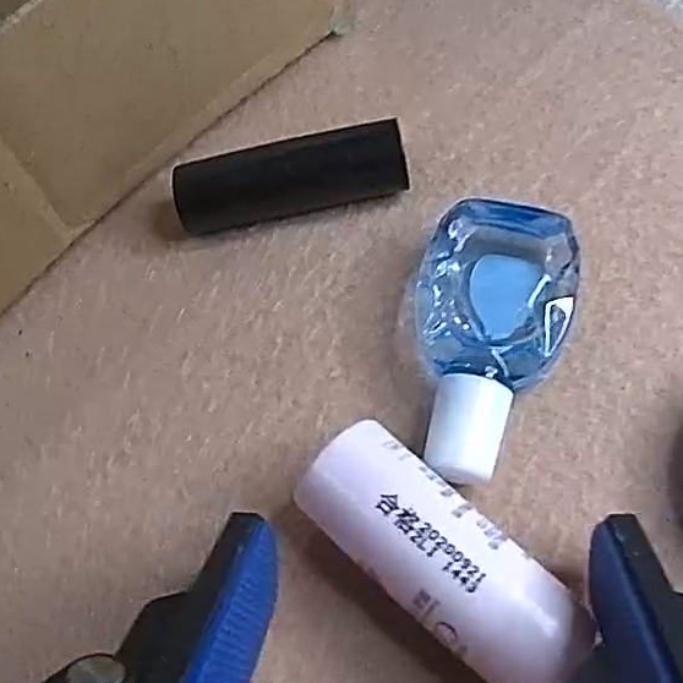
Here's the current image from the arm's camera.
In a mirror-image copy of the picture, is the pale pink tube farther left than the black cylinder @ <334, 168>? yes
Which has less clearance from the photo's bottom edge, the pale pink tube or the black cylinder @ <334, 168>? the pale pink tube
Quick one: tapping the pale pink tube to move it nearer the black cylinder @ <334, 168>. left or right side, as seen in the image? right
